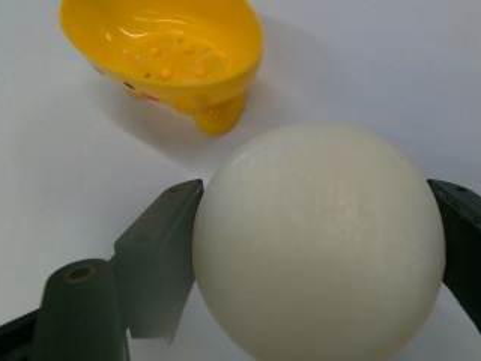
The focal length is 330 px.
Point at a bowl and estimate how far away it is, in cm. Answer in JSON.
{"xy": [164, 47], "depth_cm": 20.0}
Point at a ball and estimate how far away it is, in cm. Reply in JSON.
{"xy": [317, 239], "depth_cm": 7.1}
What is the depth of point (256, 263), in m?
0.07
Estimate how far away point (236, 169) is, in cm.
8.2
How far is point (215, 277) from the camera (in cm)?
7.7
